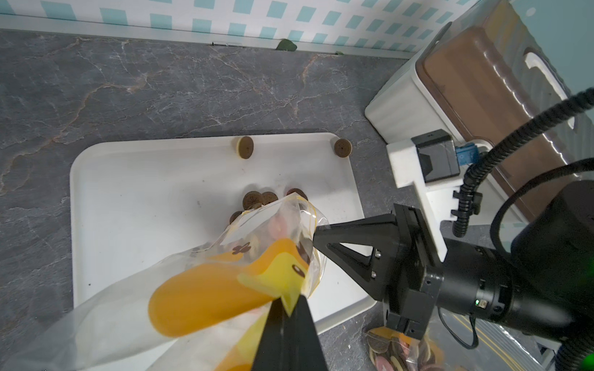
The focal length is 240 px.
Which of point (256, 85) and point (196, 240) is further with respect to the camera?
point (256, 85)

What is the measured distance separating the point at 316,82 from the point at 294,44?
95 millimetres

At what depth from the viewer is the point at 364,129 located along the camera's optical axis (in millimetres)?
488

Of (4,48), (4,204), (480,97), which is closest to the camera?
(4,204)

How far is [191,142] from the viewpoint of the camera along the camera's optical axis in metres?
0.317

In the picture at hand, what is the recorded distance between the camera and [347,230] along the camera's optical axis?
0.757ft

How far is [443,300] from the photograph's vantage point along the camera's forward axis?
0.625 ft

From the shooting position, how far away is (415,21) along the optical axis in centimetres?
55.2

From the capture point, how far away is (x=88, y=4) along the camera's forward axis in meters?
0.299

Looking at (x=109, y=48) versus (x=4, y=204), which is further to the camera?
(x=109, y=48)

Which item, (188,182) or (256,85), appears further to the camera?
(256,85)

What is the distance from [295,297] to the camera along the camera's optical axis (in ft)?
0.301

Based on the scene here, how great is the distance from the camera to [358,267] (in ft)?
0.792

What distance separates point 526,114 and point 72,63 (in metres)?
0.588

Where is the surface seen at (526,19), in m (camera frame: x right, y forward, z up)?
(0.480, 0.514, 0.327)

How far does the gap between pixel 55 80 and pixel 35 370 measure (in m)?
0.282

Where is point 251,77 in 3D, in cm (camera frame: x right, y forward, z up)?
(-7.6, 39.5, 16.9)

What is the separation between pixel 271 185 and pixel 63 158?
0.812 ft

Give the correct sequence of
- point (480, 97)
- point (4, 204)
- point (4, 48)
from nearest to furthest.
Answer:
1. point (4, 204)
2. point (4, 48)
3. point (480, 97)

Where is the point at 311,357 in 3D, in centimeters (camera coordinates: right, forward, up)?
(0.4, 6.8, -4.3)

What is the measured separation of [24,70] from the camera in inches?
10.18

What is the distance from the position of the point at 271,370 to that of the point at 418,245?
0.168 metres

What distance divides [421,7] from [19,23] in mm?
675
